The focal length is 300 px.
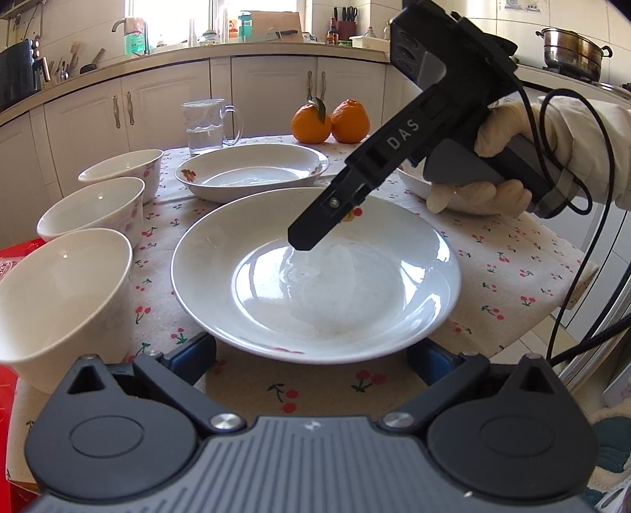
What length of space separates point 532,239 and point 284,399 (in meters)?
0.321

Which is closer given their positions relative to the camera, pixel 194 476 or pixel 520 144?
pixel 194 476

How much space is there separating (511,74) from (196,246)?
0.707ft

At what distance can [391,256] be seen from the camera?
20.6cm

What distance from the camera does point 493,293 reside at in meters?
0.195

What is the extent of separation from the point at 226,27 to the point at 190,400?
175.5 cm

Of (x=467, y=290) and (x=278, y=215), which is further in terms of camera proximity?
(x=278, y=215)

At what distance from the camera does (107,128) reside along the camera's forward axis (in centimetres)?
88.2

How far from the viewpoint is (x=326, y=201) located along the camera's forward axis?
15.2 cm

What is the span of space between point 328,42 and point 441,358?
1.855 metres

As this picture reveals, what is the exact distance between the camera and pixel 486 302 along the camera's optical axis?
0.186m

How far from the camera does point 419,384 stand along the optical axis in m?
0.135

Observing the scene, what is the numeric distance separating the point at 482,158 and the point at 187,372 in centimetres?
20.1

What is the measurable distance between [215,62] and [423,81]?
1122 mm

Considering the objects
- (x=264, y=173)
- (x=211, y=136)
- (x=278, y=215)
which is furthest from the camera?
(x=211, y=136)

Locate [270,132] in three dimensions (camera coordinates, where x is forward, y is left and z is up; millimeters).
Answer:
(1209, 189, 589)

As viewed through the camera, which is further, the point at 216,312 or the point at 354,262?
the point at 354,262

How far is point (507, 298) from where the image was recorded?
7.46 inches

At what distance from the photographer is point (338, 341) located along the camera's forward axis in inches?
5.86

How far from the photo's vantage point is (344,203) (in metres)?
0.150

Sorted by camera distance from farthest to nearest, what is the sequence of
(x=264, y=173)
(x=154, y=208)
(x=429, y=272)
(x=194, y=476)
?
1. (x=264, y=173)
2. (x=154, y=208)
3. (x=429, y=272)
4. (x=194, y=476)

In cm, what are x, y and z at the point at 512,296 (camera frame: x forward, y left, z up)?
(19.1, -15.6, -2.5)

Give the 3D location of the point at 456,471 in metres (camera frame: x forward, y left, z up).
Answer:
(0.041, -0.027, -0.039)
